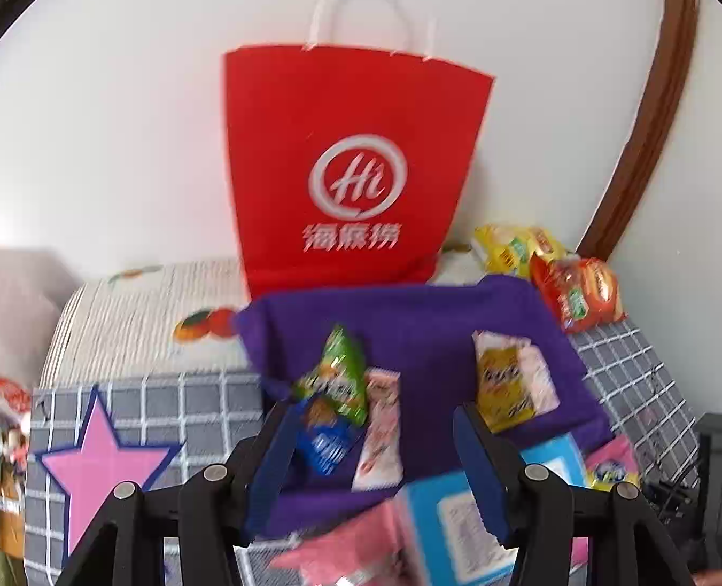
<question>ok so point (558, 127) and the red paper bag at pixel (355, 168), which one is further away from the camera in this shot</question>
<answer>My answer is point (558, 127).</answer>
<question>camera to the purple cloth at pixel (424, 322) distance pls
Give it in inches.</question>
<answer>Approximately 14.1 in.</answer>
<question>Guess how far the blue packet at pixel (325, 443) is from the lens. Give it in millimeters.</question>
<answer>About 235 mm.</answer>
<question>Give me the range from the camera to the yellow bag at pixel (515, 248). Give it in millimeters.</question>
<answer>Its depth is about 421 mm.</answer>
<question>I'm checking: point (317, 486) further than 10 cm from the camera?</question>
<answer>yes</answer>
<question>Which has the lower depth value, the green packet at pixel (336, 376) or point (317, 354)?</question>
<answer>Going with the green packet at pixel (336, 376).</answer>
